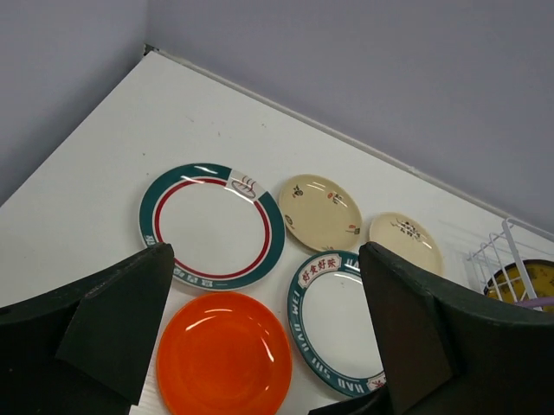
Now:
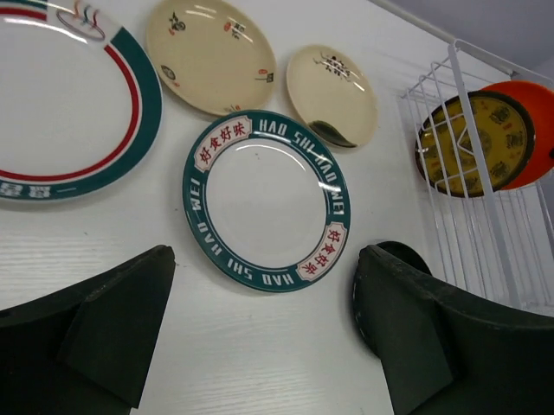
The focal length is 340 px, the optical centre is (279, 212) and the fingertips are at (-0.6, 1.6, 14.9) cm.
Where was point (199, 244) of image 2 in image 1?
[294, 339]
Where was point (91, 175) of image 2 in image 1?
[236, 278]
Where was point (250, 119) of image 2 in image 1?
[340, 257]
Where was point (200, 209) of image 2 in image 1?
[297, 314]
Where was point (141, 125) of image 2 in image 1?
[269, 251]
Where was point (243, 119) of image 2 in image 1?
[335, 256]
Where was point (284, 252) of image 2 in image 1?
[357, 365]
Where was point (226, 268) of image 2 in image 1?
[310, 363]
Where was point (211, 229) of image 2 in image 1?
[302, 331]
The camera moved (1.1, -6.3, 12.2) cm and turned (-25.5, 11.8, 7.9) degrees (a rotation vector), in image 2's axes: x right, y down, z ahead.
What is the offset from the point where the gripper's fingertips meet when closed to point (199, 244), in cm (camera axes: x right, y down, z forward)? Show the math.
In image 1: (294, 339)
Lens distortion: small
Without the rotation = (294, 339) rotated by (25.5, -11.8, -7.9) degrees = (230, 184)
Shift in y = 184 - 244 = -60 px
Pixels from centre = 184 - 212 = -28 px
Depth = (focal length * move down - pixels from centre * move ahead) / shift = (340 * (-6.3) - (-28) * 12.2) / (-60) = (-2142 - (-341.6)) / (-60) = -1800.4 / (-60) = 30.0 cm
Right of the camera = (x - centre x) * depth / focal length = (199 - 279) * 30.0 / 340 = -7.1 cm
Down from the camera = (y - centre y) * depth / focal length = (244 - 212) * 30.0 / 340 = 2.8 cm
Offset = (right, down, depth) - fingertips = (-7.1, 2.8, 30.0) - (-0.6, 1.6, 14.9) = (-6.5, 1.2, 15.1) cm
Between the fingers? no
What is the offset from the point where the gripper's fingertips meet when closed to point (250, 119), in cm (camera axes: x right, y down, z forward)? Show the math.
In image 1: (340, 257)
Lens distortion: small
Without the rotation = (340, 257) rotated by (25.5, -11.8, -7.9) degrees = (264, 98)
Shift in y = 98 - 119 = -21 px
Pixels from centre = 98 - 212 = -114 px
Depth = (focal length * move down - pixels from centre * move ahead) / shift = (340 * (-6.3) - (-114) * 12.2) / (-21) = (-2142 - (-1390.8)) / (-21) = -751.2 / (-21) = 35.8 cm
Right of the camera = (x - centre x) * depth / focal length = (250 - 279) * 35.8 / 340 = -3.1 cm
Down from the camera = (y - centre y) * depth / focal length = (119 - 212) * 35.8 / 340 = -9.8 cm
Offset = (right, down, depth) - fingertips = (-3.1, -9.8, 35.8) - (-0.6, 1.6, 14.9) = (-2.5, -11.4, 20.9) cm
Between the fingers? no
